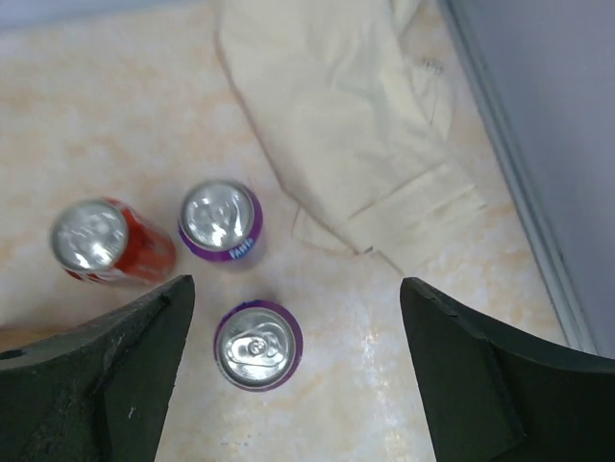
> Give me the direct distance from the red can near (x=102, y=242) to the cream cloth near (x=356, y=124).
roughly 250 millimeters
> Which one is less deep in the scene, the cream cloth near (x=356, y=124) or the red can near (x=102, y=242)?
the red can
> I'd like the distance from the camera to point (x=179, y=344).
roughly 133 millimeters
> What is the depth value of point (x=108, y=83)?
roughly 414 millimeters
> Point (x=278, y=156) farther than point (x=138, y=322) by?
roughly 283 millimeters
> Work out how far point (x=546, y=166) is from the camera's viewpoint.
roughly 426 millimeters
> Straight-line distance, point (x=546, y=166) to point (x=179, y=344)?
roughly 448 millimeters
> How far from point (x=108, y=83) is point (x=138, y=322)?
roughly 408 millimeters
